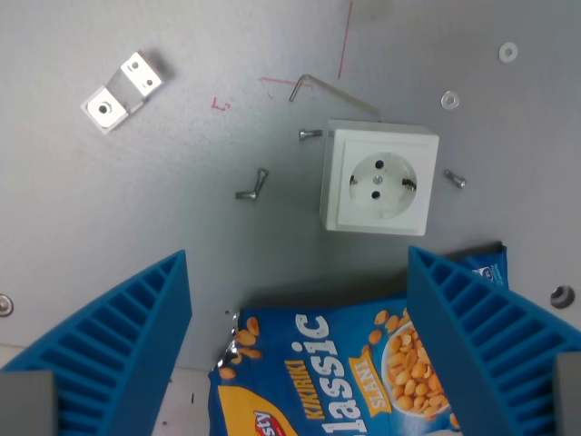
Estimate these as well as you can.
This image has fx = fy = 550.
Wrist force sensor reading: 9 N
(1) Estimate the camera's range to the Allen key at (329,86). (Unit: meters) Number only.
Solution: 0.358
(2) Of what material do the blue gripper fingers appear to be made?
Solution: Plastic
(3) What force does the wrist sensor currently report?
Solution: 9 N
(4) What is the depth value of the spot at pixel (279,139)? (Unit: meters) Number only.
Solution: 0.368
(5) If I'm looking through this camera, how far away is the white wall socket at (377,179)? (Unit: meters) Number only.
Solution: 0.347
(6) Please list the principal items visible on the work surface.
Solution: Socket, snack bag, hex key, screws, washers, white-and-silver part
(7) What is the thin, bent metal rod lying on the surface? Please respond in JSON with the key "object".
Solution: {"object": "Allen key"}
